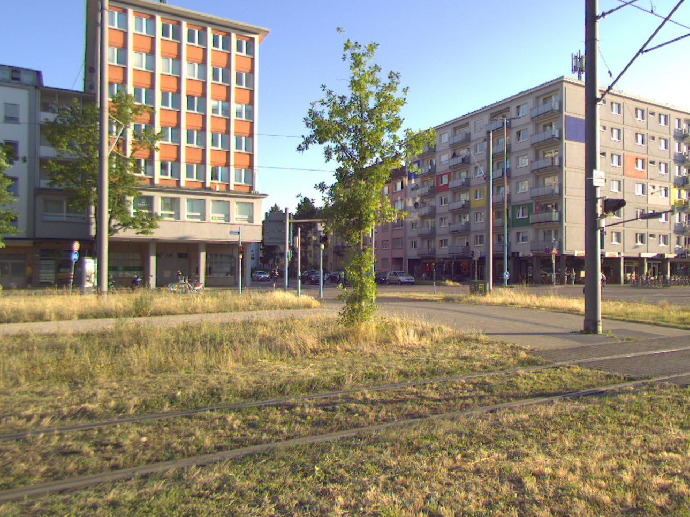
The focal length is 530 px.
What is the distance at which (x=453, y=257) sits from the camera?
7029 centimetres

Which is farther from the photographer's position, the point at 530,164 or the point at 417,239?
the point at 417,239

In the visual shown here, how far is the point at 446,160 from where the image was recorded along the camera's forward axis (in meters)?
71.1

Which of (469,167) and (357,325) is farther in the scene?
(469,167)

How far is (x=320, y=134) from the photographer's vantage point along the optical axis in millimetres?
10185

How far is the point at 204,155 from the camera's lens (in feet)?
153

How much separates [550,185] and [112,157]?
4243 cm

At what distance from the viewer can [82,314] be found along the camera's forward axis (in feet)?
50.2

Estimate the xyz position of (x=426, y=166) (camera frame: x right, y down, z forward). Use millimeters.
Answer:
(11900, -12906, 76146)

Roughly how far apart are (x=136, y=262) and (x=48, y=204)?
8425mm

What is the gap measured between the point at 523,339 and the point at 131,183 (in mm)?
39912

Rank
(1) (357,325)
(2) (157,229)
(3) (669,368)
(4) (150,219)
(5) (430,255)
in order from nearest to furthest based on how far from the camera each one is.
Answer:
(3) (669,368) → (1) (357,325) → (4) (150,219) → (2) (157,229) → (5) (430,255)

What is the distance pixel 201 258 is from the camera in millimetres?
48292

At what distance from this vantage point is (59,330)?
11.5 m

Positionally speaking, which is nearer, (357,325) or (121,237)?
(357,325)

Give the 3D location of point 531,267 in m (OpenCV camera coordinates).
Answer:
(20.70, 0.91, 57.15)

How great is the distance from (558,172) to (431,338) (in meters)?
49.3

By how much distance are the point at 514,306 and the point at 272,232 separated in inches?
1099

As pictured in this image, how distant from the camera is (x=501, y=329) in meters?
11.5

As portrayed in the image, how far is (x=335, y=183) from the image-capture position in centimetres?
1036

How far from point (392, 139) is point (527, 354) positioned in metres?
4.59

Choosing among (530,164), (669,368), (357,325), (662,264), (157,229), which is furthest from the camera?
(662,264)

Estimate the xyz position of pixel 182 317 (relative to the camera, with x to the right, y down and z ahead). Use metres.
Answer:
(-3.80, 1.35, 12.70)
